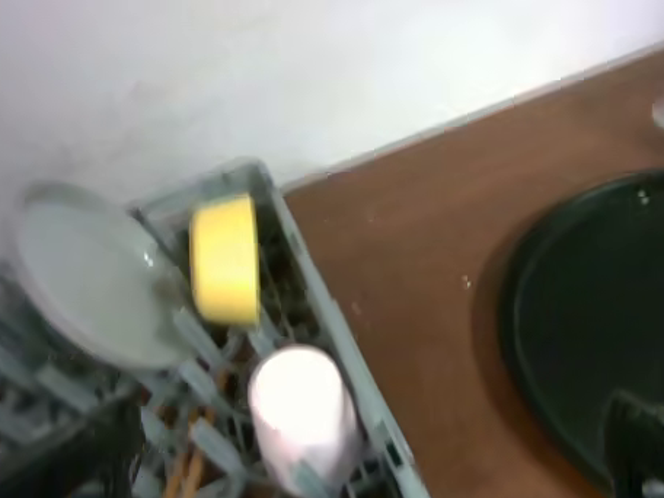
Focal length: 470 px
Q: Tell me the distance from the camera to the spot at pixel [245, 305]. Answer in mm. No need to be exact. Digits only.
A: 381
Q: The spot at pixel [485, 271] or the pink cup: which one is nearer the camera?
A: pink cup
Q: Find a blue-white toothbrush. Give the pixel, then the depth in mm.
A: not in frame
